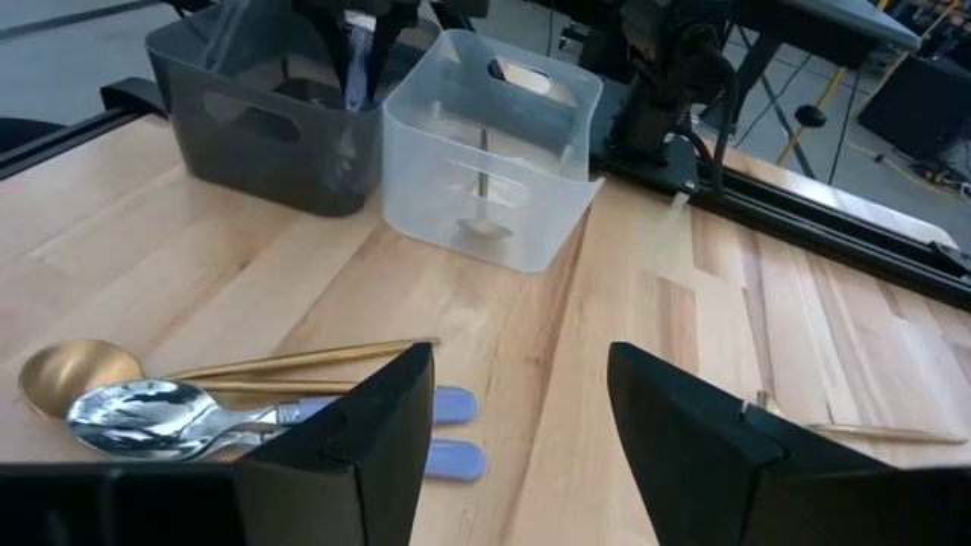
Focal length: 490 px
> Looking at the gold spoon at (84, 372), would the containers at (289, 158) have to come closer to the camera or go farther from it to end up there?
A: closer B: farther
A
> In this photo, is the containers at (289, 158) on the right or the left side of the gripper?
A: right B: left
B
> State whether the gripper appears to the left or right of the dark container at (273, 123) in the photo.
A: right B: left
A
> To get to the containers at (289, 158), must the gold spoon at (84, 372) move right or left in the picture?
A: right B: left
A
